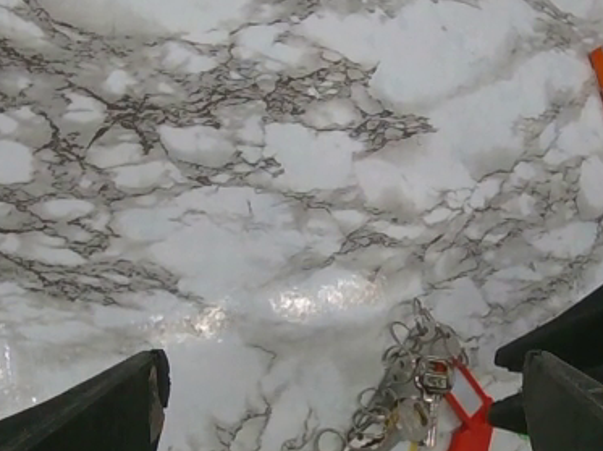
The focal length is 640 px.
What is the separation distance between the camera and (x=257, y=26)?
385 mm

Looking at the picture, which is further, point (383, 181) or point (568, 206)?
point (568, 206)

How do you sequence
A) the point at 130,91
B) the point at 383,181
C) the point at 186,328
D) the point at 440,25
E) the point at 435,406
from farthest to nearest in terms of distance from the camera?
the point at 440,25, the point at 383,181, the point at 435,406, the point at 130,91, the point at 186,328

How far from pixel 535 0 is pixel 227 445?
424 millimetres

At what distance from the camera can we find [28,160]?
307 millimetres

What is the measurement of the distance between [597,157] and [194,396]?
0.38 m

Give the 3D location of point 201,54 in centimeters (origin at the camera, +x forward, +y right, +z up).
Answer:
(36.3, -5.4, 9.3)

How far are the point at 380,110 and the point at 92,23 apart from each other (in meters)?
0.17

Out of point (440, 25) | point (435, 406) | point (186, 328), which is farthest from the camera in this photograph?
point (440, 25)

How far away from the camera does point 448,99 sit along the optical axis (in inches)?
17.31

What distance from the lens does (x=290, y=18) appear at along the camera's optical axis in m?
0.40

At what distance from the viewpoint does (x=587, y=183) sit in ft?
1.60

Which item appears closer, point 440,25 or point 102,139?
point 102,139

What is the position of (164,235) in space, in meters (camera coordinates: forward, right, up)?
(0.324, -0.067, -0.005)

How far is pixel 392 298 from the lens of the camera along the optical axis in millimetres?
374

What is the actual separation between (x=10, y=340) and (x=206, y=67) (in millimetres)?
173

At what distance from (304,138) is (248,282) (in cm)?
9.5

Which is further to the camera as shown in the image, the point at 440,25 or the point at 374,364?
the point at 440,25

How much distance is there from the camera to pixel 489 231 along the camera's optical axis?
42.5cm

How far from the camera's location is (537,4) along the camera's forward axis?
51.5 centimetres

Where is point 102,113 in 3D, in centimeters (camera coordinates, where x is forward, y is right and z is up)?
(32.8, -9.7, 5.4)

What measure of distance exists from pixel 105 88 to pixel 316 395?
19.0 cm

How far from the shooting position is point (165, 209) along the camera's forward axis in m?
0.33
